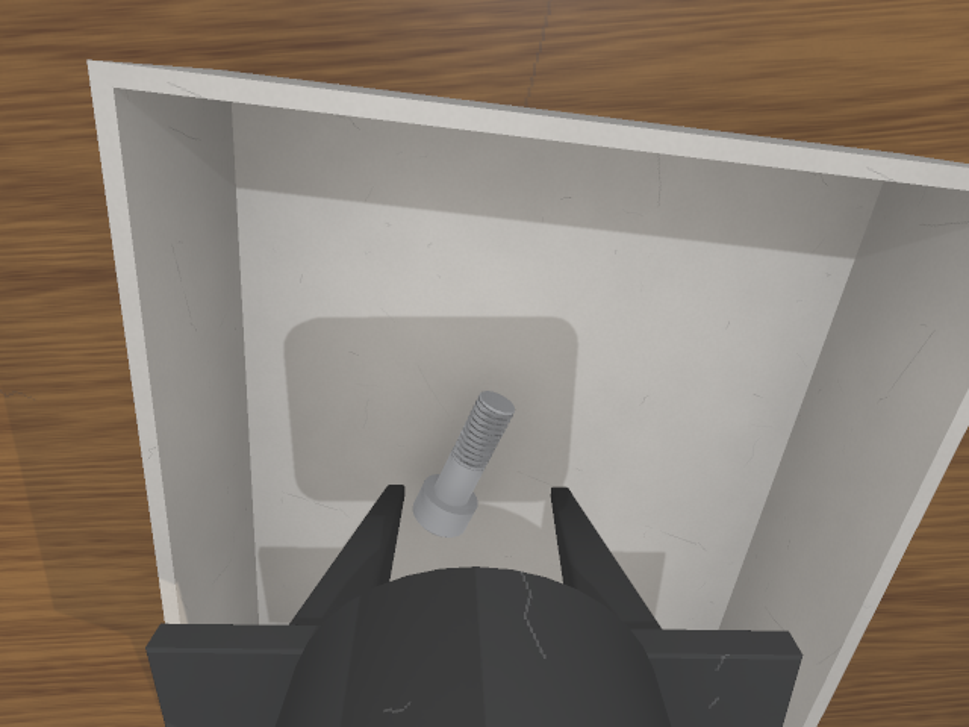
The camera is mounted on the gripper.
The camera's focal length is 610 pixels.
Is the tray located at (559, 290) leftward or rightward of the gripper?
The tray located at (559, 290)? right.
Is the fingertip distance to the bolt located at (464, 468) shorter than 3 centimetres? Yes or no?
Yes.
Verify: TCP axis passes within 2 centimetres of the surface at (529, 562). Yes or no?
No.
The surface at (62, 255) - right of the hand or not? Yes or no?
No.
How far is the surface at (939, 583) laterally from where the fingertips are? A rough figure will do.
Close to 6 inches right.
